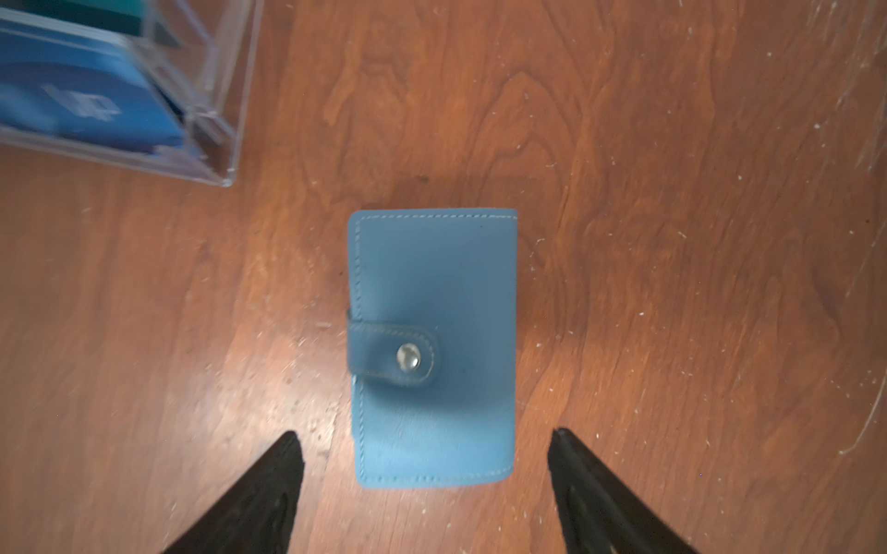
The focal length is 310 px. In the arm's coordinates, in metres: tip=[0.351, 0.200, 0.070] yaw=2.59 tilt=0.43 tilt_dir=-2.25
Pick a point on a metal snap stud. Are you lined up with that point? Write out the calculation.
Metal snap stud: at (408, 352)
Where the gripper would land: (418, 406)
Error right in the picture ≈ -0.005 m
Error up in the picture ≈ 0.021 m
Picture right, in the arm's axes = (cos(yaw), sin(yaw)) = (cos(2.59), sin(2.59)) = (-0.852, 0.524)
Picture up, in the arm's axes = (-sin(yaw), cos(yaw)) = (-0.524, -0.852)
Move = error right · picture right + error up · picture up = -0.005 · (-0.852, 0.524) + 0.021 · (-0.524, -0.852) = (-0.007, -0.021) m
New position = tip + move = (0.351, 0.200) + (-0.007, -0.021) = (0.344, 0.179) m
Distance to move = √((-0.007)² + (-0.021)²) = 0.022 m
Lined up (within 0.02 m)? 0.022 ≥ 0.02, so no
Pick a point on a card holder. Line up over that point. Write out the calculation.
Card holder: at (432, 262)
Where the gripper would land: (418, 406)
Error right in the picture ≈ 0.006 m
Error up in the picture ≈ 0.052 m
Picture right, in the arm's axes = (cos(yaw), sin(yaw)) = (cos(2.59), sin(2.59)) = (-0.852, 0.524)
Picture up, in the arm's axes = (-sin(yaw), cos(yaw)) = (-0.524, -0.852)
Move = error right · picture right + error up · picture up = 0.006 · (-0.852, 0.524) + 0.052 · (-0.524, -0.852) = (-0.032, -0.041) m
New position = tip + move = (0.351, 0.200) + (-0.032, -0.041) = (0.319, 0.159) m
Distance to move = √((-0.032)² + (-0.041)²) = 0.052 m
Lined up before moving (within 0.02 m)? 0.052 ≥ 0.02, so no
